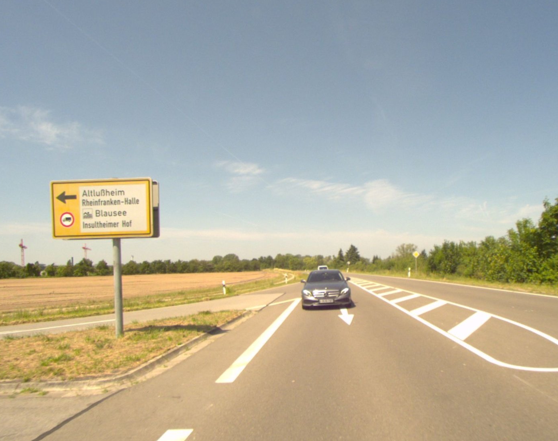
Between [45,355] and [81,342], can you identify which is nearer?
[45,355]

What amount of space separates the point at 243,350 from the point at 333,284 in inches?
320

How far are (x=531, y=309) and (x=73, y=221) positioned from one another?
42.9 ft

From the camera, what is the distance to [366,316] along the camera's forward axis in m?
11.4

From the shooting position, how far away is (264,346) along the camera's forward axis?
7.82 meters

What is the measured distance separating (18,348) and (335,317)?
813 centimetres

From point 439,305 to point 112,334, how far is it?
425 inches

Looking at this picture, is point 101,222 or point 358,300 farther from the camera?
point 358,300

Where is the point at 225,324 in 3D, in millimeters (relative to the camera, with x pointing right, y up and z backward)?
(-1523, -3106, -10722)

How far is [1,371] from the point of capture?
6481 mm

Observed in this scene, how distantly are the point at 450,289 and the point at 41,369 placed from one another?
766 inches

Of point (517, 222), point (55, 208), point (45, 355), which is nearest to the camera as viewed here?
point (45, 355)

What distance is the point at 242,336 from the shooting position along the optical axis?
9101mm

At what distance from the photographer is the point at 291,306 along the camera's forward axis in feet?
52.2

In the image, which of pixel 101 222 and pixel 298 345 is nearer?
pixel 298 345

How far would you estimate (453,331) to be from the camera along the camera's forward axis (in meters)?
8.08

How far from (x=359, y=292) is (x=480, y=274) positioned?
11562mm

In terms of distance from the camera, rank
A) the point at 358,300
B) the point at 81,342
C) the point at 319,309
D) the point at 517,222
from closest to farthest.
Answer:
the point at 81,342 → the point at 319,309 → the point at 358,300 → the point at 517,222

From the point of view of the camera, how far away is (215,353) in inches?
294

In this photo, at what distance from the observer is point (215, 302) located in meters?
20.6

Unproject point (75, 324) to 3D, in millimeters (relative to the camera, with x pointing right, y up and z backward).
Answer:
(-7480, -3951, -14203)

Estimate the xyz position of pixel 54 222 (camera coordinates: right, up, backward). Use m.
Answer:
(-4.74, -0.11, -8.56)

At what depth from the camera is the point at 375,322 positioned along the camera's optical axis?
1003 centimetres
